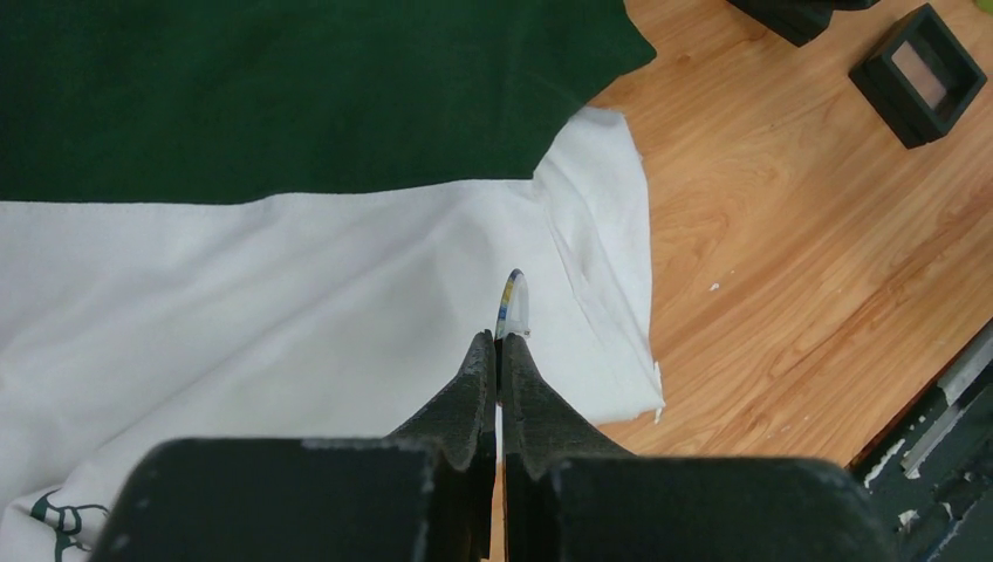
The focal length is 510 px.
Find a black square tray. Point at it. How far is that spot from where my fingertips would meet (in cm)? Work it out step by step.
Where the fingertips would meet: pixel (501, 345), depth: about 14.9 cm
Black square tray: pixel (878, 88), depth: about 33.1 cm
Ahead = object depth - fingertip depth = 33.1 - 14.9 = 18.2 cm
Right of the fingertips: about 24.8 cm
Down from the fingertips: about -14.8 cm
Total distance = sqrt(ahead^2 + right^2 + down^2) = sqrt(18.2^2 + 24.8^2 + (-14.8)^2) = 34.1 cm
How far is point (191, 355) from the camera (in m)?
0.226
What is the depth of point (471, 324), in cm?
23.1
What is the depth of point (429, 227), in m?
0.222
